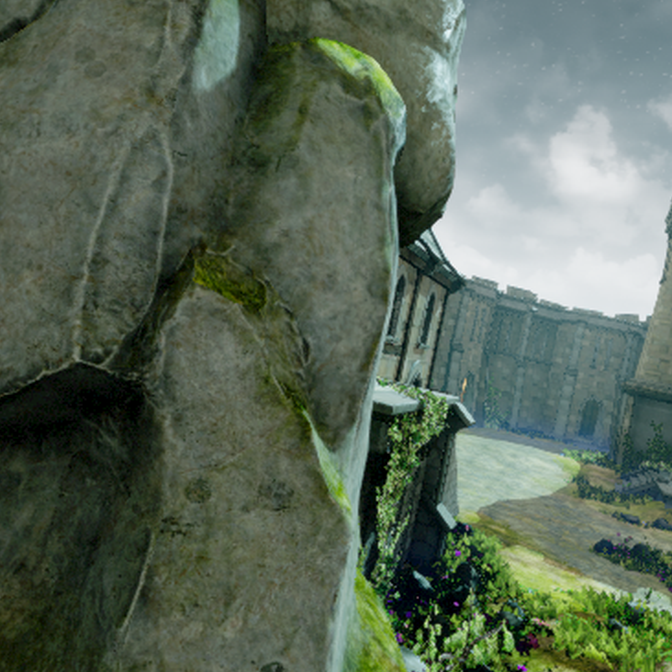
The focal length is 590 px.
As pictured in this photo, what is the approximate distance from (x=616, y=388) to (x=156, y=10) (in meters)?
50.7

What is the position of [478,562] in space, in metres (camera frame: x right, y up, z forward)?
(3.12, -4.96, 13.31)

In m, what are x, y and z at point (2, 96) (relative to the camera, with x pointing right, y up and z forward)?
(-1.87, 1.35, 3.19)

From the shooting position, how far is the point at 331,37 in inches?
169

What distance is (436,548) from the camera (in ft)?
45.1

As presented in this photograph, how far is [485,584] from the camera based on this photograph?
12.4m

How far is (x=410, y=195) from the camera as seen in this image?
200 inches

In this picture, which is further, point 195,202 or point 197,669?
point 195,202

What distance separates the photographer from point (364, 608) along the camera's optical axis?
4909 mm

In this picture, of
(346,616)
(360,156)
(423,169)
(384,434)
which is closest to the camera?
(360,156)

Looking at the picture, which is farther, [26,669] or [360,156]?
[360,156]

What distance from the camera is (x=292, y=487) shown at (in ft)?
10.1

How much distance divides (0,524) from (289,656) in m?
1.75

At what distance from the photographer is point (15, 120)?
3.12m

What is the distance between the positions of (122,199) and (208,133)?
668mm

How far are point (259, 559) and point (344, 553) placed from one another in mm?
450

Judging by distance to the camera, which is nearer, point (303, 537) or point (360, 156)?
point (303, 537)

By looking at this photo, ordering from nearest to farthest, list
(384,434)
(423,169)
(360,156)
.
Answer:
(360,156)
(423,169)
(384,434)

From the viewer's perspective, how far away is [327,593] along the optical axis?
10.1 feet

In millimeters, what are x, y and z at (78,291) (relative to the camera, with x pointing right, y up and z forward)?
(-1328, 238, 2985)

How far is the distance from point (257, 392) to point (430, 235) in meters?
20.5

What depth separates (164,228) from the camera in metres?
3.13

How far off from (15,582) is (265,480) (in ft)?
4.97
